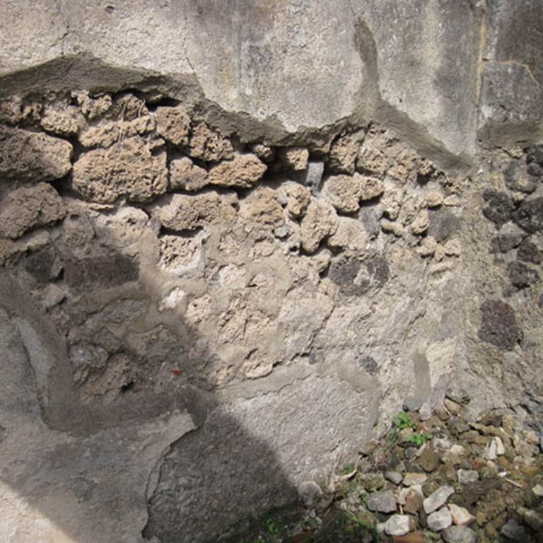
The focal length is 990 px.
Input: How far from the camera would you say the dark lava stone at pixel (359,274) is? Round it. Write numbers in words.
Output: Two hundred twenty-five centimetres.
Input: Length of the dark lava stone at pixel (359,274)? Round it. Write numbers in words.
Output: Fourteen centimetres.
